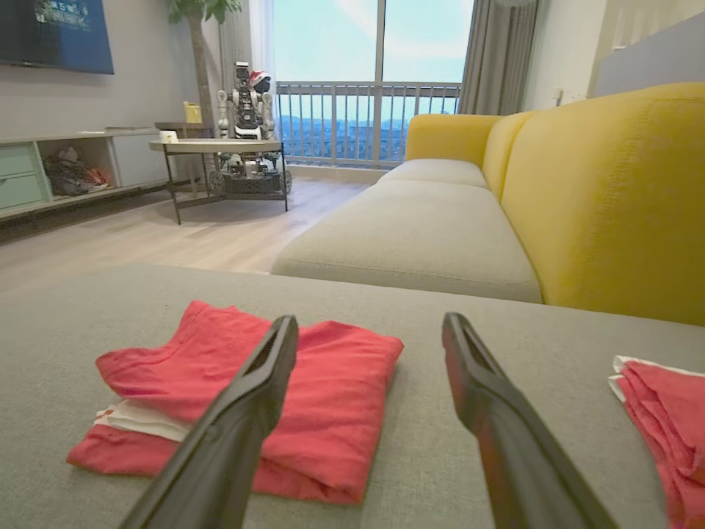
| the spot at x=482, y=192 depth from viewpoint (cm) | 135 |
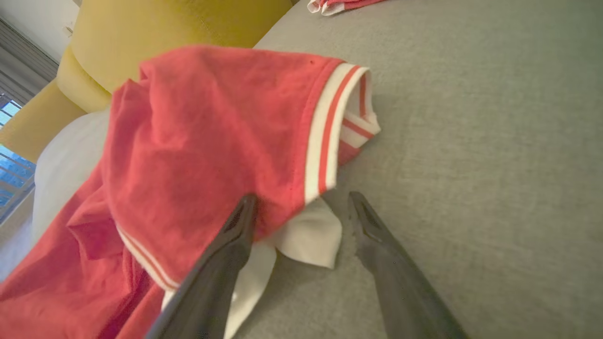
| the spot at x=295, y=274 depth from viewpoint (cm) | 12 |
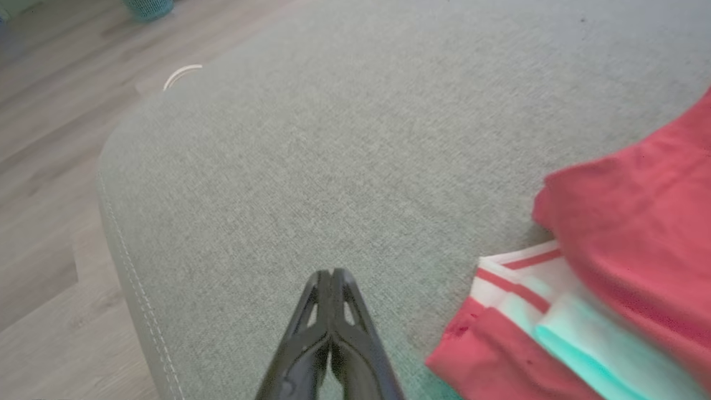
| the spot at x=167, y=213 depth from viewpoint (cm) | 21 |
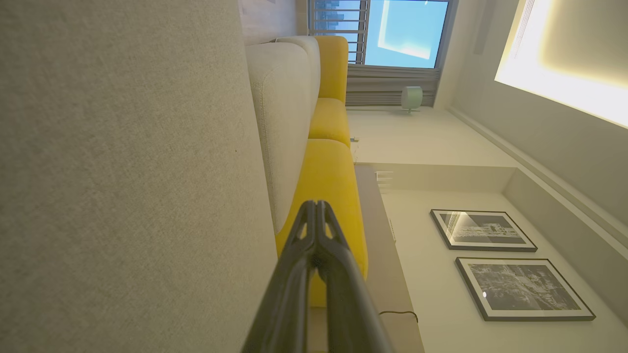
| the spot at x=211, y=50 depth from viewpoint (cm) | 25 |
